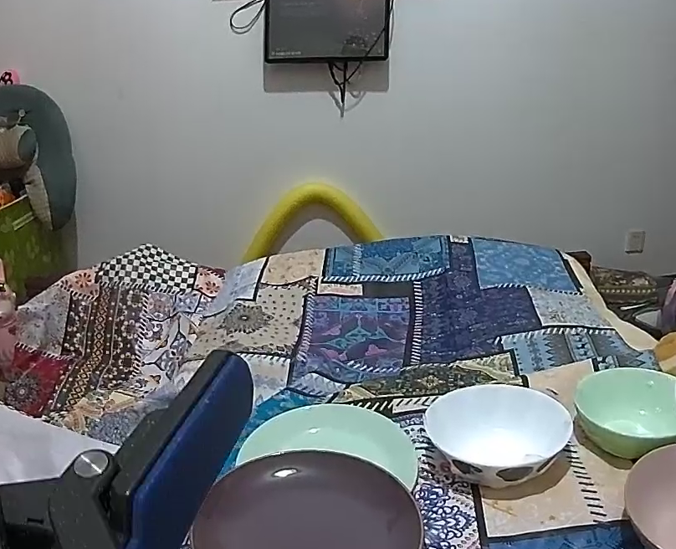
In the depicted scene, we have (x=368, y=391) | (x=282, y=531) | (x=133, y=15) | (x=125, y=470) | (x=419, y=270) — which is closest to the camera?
(x=125, y=470)

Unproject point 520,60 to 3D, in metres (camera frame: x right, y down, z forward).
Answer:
(0.605, -0.731, 1.565)

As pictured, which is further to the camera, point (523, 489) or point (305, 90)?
point (305, 90)

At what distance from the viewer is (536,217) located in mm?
1787

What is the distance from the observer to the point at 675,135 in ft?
5.453

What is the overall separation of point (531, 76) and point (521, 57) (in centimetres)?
7.9

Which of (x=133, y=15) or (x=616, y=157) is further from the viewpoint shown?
(x=616, y=157)

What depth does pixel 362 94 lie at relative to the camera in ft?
5.299

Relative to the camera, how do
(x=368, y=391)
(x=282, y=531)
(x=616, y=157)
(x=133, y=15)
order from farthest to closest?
(x=616, y=157) → (x=133, y=15) → (x=368, y=391) → (x=282, y=531)

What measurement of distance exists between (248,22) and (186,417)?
65.80 inches

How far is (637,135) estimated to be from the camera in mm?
1662

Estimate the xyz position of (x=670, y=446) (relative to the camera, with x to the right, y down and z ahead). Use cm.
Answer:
(29.4, 17.3, 38.6)

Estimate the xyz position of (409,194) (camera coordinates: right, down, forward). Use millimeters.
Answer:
(245, -275, 1748)

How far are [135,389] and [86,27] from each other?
1.303m

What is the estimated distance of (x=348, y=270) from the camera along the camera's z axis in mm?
1027

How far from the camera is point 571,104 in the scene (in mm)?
1620

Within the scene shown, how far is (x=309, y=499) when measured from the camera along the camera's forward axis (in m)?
0.445

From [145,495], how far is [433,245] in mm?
993

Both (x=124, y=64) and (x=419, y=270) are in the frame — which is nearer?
(x=419, y=270)

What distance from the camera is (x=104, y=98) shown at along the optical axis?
160.3 centimetres

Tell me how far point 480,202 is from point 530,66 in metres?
0.515

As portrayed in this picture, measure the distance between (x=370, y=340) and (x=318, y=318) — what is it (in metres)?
0.132

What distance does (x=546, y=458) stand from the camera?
0.410m
